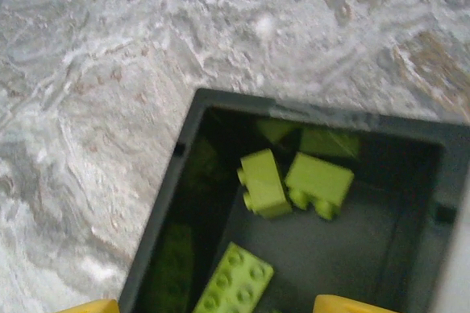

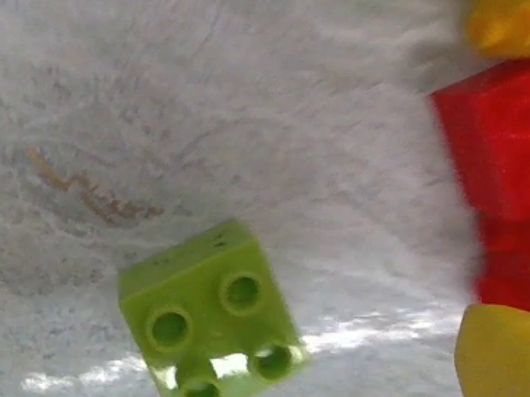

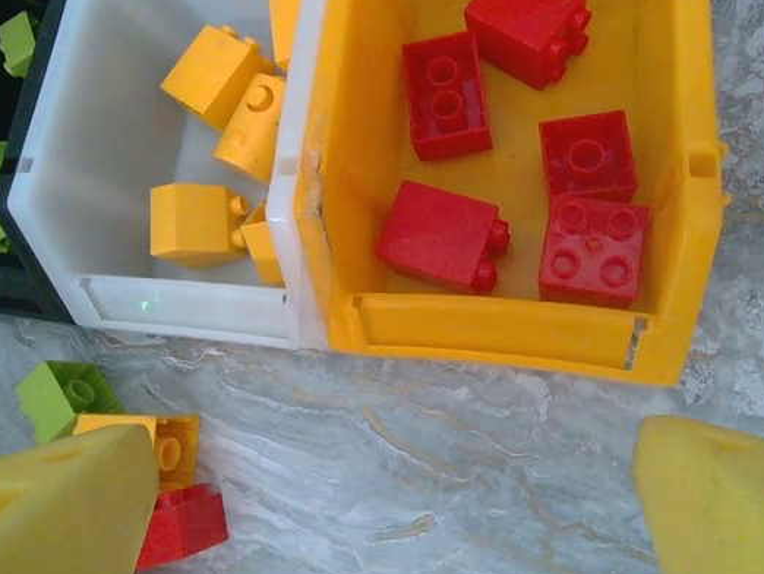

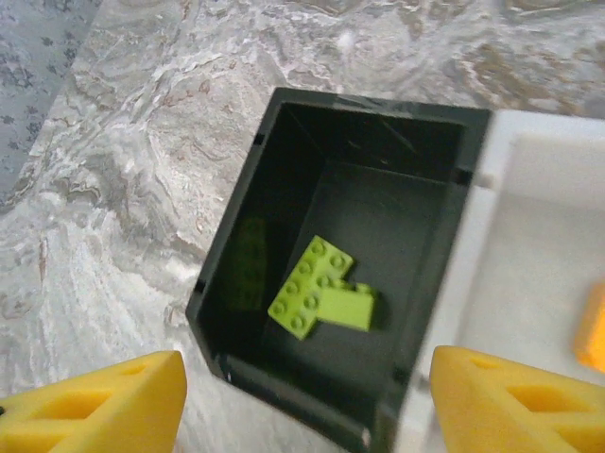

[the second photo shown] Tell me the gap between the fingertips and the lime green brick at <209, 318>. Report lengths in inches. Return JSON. {"value_in": 1.0}
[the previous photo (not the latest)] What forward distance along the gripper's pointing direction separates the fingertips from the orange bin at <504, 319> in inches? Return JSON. {"value_in": 3.5}
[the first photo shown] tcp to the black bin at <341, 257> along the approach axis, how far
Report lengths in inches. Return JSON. {"value_in": 3.3}
